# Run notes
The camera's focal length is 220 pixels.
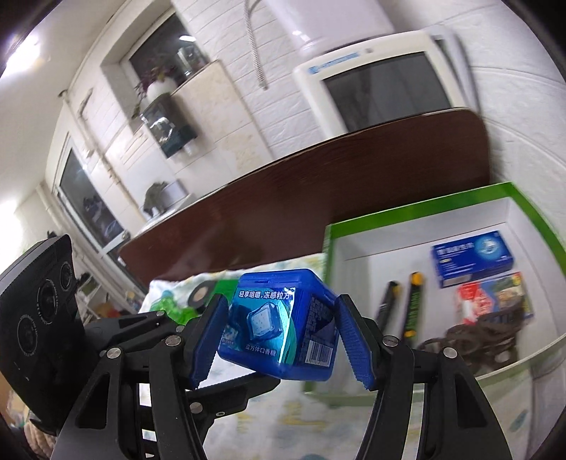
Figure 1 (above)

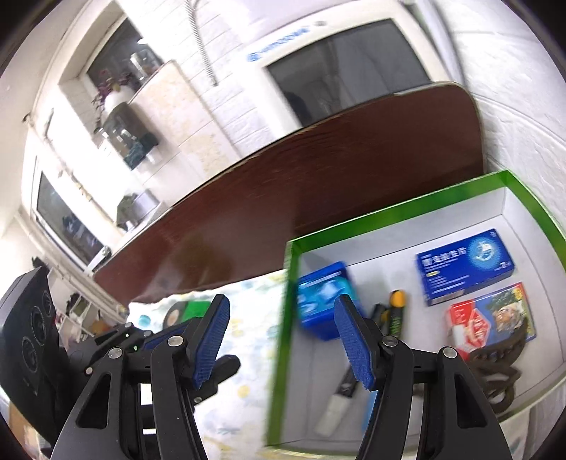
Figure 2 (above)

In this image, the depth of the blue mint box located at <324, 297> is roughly 7.3 in.
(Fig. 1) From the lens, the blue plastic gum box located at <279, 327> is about 3.8 in away.
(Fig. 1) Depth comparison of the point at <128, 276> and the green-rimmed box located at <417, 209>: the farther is the point at <128, 276>.
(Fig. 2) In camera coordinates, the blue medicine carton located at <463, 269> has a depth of 6.0 in.
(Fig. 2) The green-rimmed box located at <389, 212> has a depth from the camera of 7.8 in.
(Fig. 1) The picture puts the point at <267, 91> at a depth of 24.7 in.
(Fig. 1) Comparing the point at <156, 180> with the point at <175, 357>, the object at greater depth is the point at <156, 180>.
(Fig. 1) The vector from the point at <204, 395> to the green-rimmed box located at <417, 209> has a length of 10.9 in.
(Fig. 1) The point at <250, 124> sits 28.2 in from the camera.
